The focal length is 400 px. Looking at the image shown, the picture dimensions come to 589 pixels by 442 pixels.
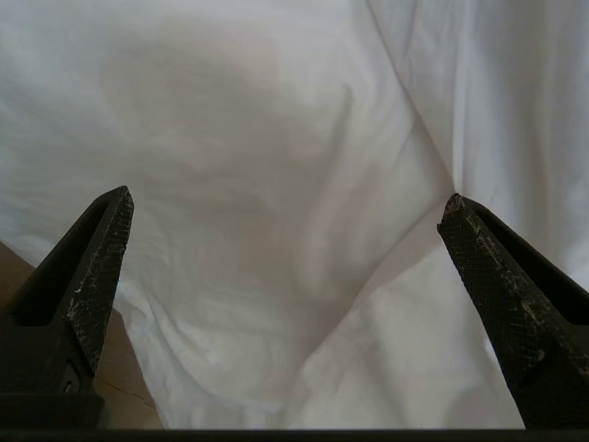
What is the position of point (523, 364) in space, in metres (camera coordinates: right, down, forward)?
(0.049, 0.031, 0.088)

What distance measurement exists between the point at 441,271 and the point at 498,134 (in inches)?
2.41

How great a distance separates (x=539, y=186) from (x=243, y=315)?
163 millimetres

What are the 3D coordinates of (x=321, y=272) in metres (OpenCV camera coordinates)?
(0.013, 0.026, 0.199)

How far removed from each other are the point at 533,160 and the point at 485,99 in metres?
0.03

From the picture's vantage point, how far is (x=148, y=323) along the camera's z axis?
273mm

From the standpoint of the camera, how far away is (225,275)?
0.708 feet

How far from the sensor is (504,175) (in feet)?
0.50

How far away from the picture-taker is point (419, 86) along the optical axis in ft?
0.47

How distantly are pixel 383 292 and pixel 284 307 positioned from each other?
0.06 meters

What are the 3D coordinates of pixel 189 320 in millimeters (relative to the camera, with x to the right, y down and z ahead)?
(-68, 65, 251)

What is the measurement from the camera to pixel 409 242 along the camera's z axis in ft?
0.58

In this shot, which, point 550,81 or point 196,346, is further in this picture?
point 196,346

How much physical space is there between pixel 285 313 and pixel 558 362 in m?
0.16

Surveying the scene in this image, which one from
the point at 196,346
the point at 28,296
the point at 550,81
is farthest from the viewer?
the point at 196,346

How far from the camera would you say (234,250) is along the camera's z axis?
0.20 metres

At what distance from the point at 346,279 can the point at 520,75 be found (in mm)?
111

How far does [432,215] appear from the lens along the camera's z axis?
0.561ft

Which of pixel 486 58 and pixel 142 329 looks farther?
pixel 142 329

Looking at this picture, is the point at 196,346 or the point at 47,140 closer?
the point at 47,140

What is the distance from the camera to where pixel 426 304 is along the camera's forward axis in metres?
0.19

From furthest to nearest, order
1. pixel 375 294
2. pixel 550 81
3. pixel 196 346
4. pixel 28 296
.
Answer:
pixel 196 346
pixel 375 294
pixel 550 81
pixel 28 296

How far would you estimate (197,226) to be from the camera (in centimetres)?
19.1
